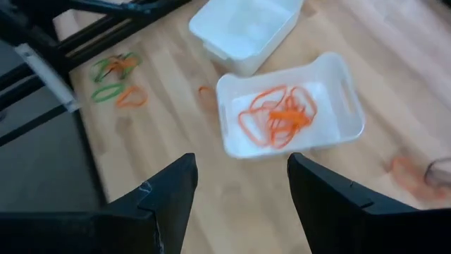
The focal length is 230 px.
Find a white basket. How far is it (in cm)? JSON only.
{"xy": [323, 77], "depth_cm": 42.2}
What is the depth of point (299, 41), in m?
0.455
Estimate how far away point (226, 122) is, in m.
0.430
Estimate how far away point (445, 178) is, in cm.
34.1
